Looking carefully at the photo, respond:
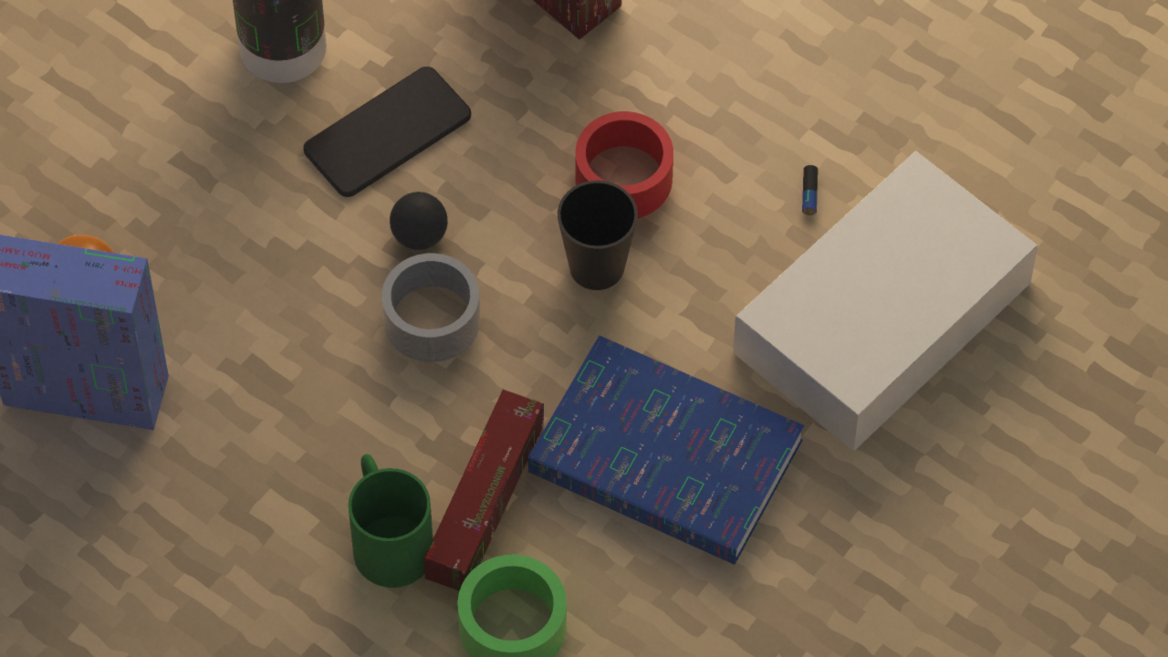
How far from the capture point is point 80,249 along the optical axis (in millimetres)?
3570

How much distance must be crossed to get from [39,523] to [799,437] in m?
0.720

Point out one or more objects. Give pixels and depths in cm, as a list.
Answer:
- box (79, 333): 358.5 cm

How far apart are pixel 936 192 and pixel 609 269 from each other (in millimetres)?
325

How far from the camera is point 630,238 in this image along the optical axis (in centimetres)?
374.0

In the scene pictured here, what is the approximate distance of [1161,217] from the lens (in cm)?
384.7

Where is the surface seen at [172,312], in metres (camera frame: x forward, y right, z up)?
(3.791, -0.398, 0.015)

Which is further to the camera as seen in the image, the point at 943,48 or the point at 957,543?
the point at 943,48

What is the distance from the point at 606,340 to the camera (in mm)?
3742

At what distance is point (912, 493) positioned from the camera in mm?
3693

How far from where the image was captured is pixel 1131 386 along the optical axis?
12.308ft

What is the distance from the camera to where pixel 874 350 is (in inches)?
145.20

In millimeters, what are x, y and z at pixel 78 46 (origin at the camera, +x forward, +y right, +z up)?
(3946, -509, 283)

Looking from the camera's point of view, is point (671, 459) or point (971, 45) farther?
point (971, 45)

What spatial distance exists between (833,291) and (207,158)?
2.112 feet

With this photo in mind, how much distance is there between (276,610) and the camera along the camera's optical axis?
3.630 metres

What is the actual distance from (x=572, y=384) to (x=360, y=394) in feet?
0.671
